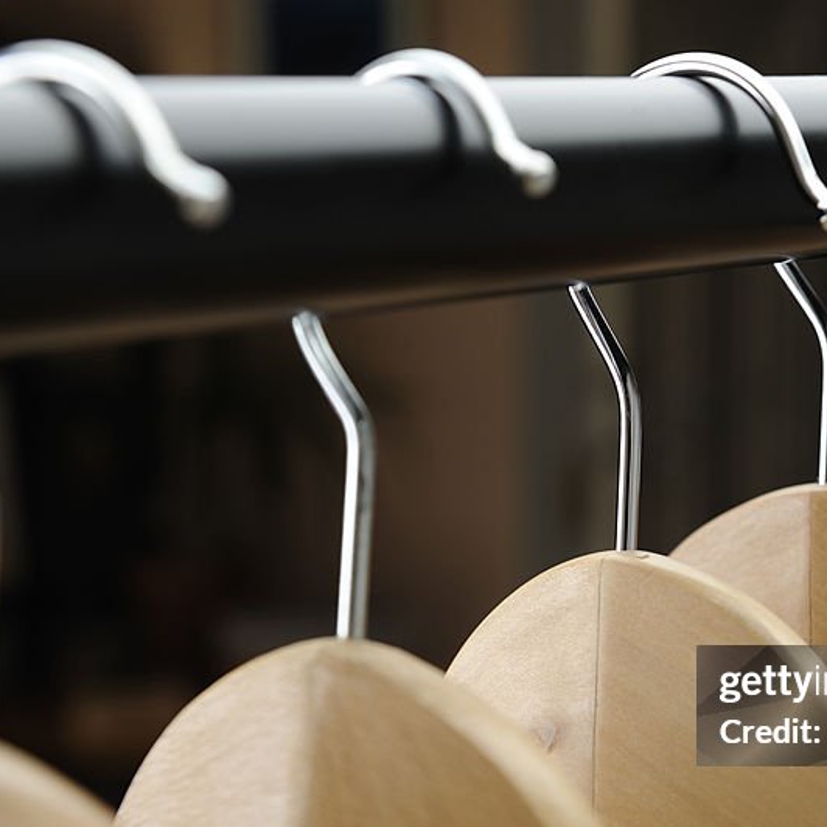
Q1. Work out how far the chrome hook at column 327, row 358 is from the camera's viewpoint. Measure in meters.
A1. 0.400 meters

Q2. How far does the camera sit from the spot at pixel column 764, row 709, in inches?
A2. 16.5 inches

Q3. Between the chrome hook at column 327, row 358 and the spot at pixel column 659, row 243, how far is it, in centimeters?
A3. 5.4 centimeters

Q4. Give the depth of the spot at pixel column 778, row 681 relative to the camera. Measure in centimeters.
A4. 42.4 centimeters

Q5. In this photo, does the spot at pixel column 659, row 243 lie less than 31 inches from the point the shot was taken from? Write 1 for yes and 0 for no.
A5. 1

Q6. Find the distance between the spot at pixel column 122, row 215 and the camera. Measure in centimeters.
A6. 32.3 centimeters

